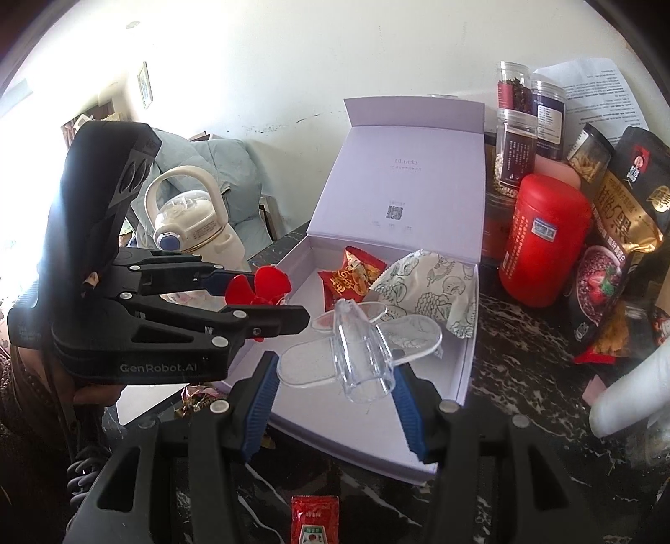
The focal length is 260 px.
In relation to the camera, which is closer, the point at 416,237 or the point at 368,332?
the point at 368,332

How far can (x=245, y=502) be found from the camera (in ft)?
0.51

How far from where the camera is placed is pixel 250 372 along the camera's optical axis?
0.26 metres

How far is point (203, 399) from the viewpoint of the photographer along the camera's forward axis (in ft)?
0.56

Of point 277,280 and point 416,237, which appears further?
point 416,237

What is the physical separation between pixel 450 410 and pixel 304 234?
425mm

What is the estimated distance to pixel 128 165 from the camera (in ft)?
0.23

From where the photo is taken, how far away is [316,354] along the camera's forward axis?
11.8 cm

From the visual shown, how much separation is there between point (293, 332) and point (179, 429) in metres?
0.09

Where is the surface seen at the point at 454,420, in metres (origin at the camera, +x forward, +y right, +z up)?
(0.068, 0.039, -0.042)

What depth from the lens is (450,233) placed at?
0.892 feet

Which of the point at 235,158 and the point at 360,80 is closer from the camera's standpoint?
the point at 360,80

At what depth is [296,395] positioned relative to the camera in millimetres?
233

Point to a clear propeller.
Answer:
(360, 356)

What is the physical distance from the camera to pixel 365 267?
28.9 cm

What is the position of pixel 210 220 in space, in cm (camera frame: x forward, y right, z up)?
(23.4, -12.5, 7.0)

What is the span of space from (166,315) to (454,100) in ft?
1.37

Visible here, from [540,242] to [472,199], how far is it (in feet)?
0.33
